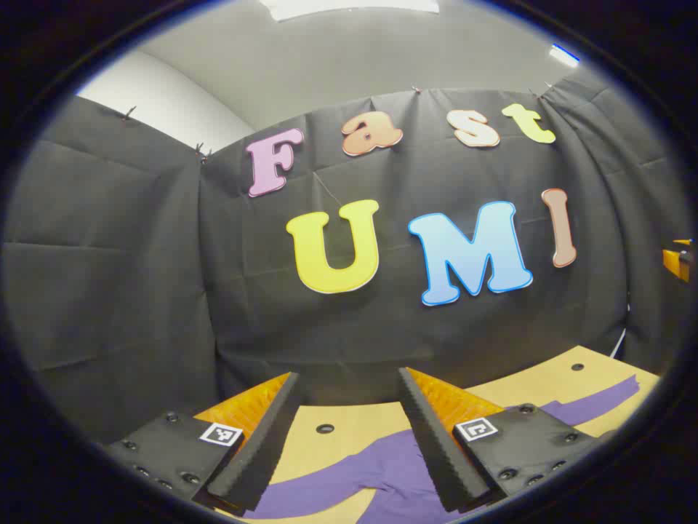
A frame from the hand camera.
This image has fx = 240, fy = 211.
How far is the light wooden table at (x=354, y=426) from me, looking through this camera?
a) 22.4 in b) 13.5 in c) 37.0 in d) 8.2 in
a)

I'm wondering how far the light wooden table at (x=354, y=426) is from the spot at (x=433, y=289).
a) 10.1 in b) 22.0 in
b)

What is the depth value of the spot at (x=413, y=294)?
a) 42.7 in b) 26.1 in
b)

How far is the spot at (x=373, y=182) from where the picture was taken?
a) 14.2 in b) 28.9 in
b)

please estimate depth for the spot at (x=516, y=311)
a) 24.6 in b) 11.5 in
a)

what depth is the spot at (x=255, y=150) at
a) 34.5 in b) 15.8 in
a)

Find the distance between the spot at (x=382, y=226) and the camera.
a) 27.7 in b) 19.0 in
a)

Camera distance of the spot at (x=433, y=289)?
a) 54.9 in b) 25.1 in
b)

